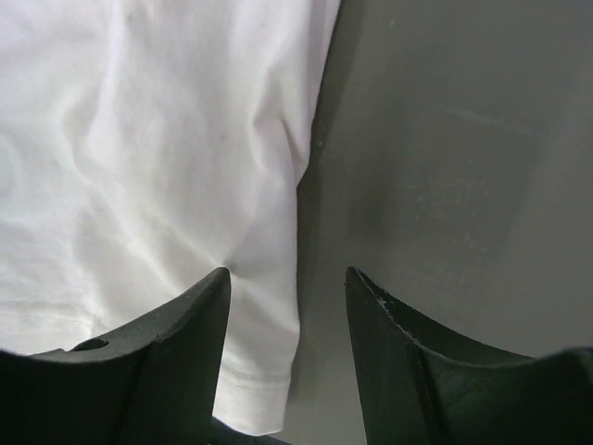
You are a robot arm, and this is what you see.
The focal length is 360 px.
**Question:** Which sits in front relative to the camera, the point at (552,338) or the point at (192,33)?
**Answer:** the point at (192,33)

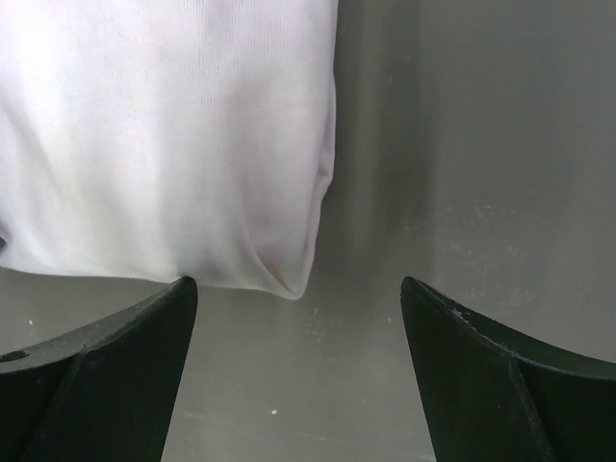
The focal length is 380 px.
**Question:** Which sits in front relative to the camera, the point at (452,41) or the point at (168,181)?
**Answer:** the point at (168,181)

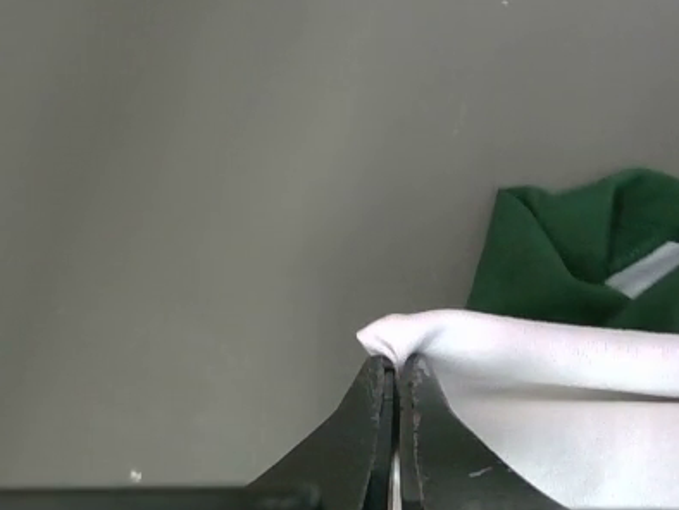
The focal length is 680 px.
**Question:** Which sits in front relative to the camera, the point at (479,355) or the point at (288,443)?
**Answer:** the point at (479,355)

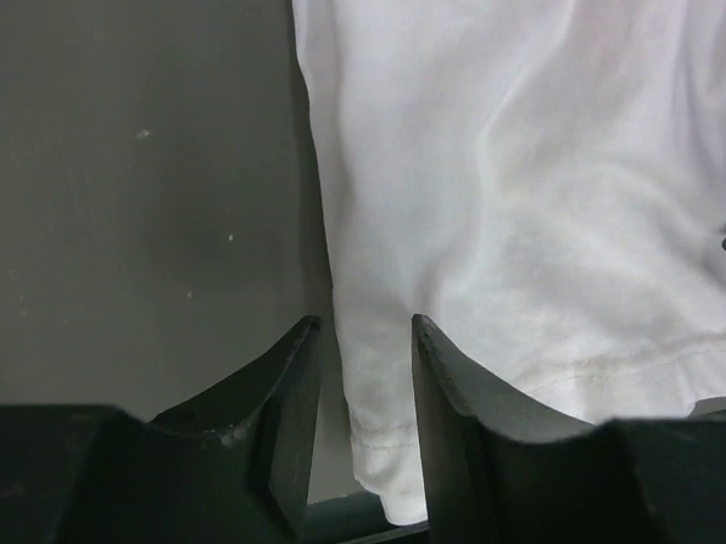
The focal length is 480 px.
**Question:** Which sits in front relative to the camera, the point at (99,37) or the point at (375,533)?
**Answer:** the point at (99,37)

